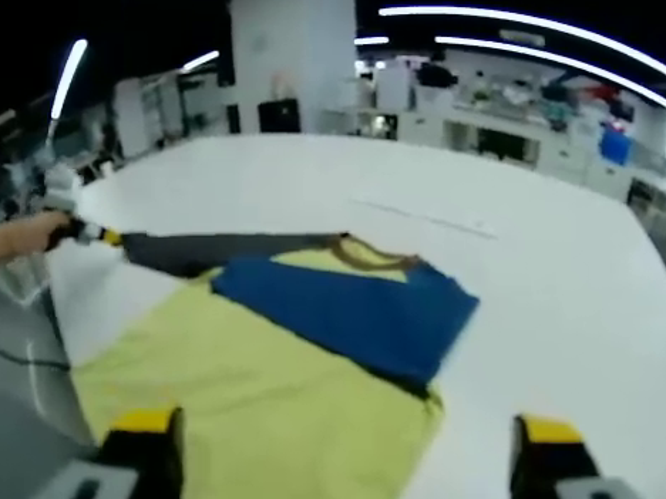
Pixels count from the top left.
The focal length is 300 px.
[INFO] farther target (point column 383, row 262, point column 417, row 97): point column 417, row 97
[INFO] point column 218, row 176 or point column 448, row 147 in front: point column 218, row 176
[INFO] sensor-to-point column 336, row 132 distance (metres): 3.02
